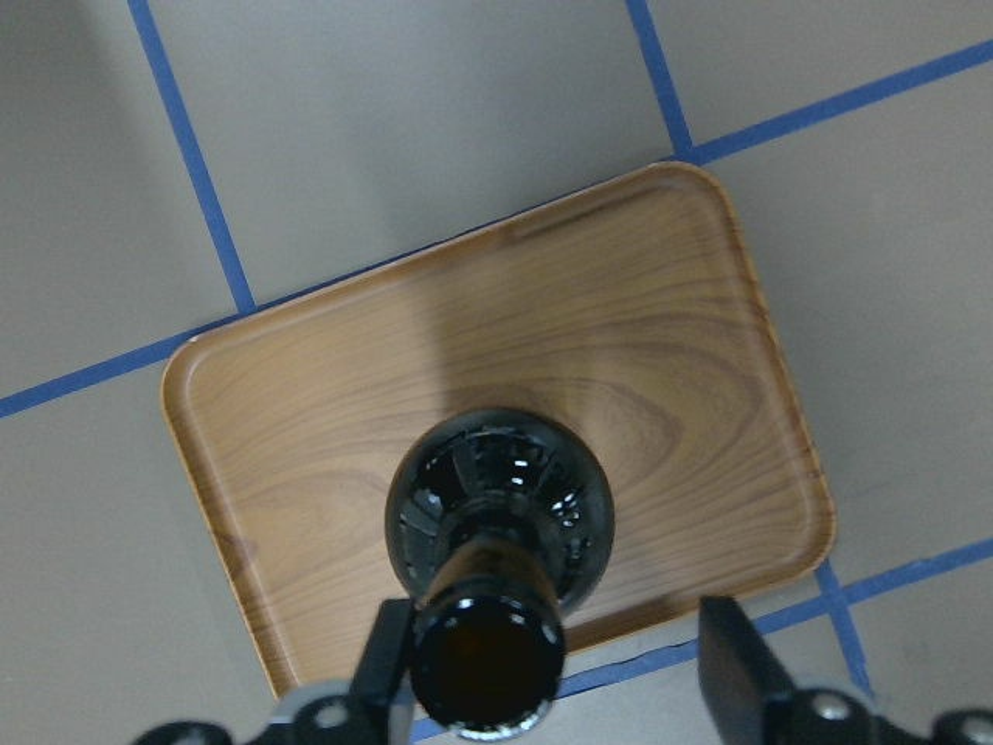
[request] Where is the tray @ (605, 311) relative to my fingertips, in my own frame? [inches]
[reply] right: 1.7 / up: 2.7 / forward: 8.7
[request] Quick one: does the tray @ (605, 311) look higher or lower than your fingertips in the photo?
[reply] higher
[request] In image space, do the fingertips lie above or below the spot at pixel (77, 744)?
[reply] above
